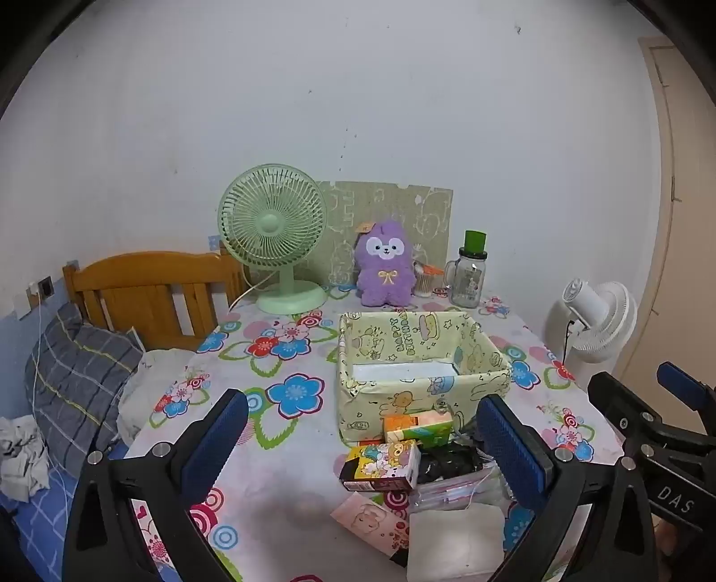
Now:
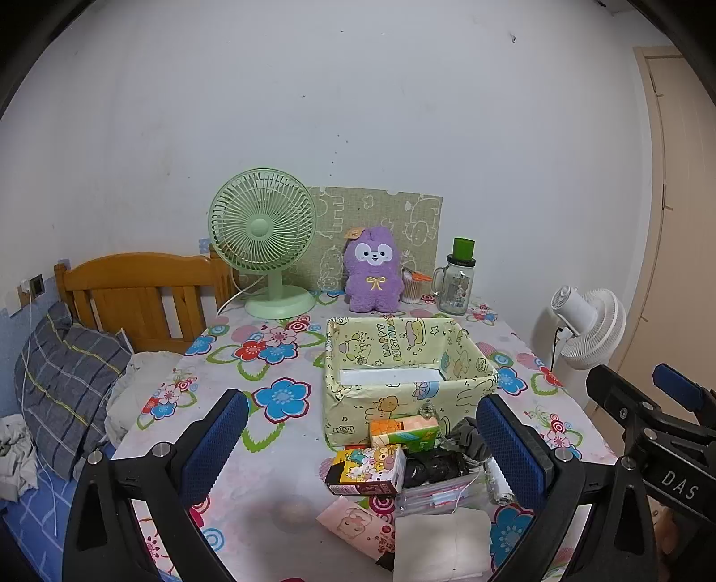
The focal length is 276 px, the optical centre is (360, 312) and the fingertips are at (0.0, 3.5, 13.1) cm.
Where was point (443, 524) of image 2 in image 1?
[455, 520]
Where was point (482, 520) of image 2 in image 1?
[495, 516]
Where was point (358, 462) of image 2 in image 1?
[372, 458]
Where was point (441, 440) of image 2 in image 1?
[456, 435]
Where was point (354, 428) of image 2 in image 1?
[368, 423]
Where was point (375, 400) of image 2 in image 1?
[389, 396]
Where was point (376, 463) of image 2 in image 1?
[390, 458]
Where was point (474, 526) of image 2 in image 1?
[487, 522]
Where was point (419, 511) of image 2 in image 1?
[433, 507]
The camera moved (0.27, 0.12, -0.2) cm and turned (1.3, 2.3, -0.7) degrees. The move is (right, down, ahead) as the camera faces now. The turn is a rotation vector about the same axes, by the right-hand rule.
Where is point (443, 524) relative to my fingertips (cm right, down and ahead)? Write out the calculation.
Match in image 1: (455, 520)
Lens distortion: too large to triangulate
Depth ~ 18.2 cm
Right of the camera ~ 7.3 cm
Down from the camera ~ 18.8 cm
From the fingertips = (right, down, depth) - fingertips = (7.3, 18.8, 18.2) - (0.0, 3.5, 13.1) = (7.3, 15.3, 5.1) cm
Is that point where the fingertips would close? no
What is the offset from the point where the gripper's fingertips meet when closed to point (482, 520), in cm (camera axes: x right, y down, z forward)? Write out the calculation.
Match in image 1: (495, 516)
Lens distortion: too large to triangulate
Depth ~ 18.1 cm
Right of the camera ~ 11.2 cm
Down from the camera ~ 19.2 cm
From the fingertips = (right, down, depth) - fingertips = (11.2, 19.2, 18.1) - (0.0, 3.5, 13.1) = (11.2, 15.7, 5.0) cm
Is that point where the fingertips would close? no
